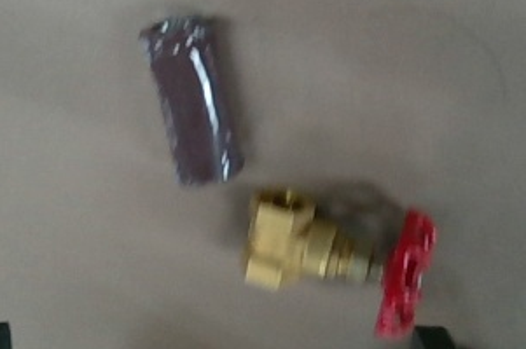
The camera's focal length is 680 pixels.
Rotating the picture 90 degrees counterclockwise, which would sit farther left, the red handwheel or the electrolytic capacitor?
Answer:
the electrolytic capacitor
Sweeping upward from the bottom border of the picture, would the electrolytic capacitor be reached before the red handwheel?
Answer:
no
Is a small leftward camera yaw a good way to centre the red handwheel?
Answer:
no
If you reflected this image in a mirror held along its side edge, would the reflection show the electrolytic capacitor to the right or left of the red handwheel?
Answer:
right
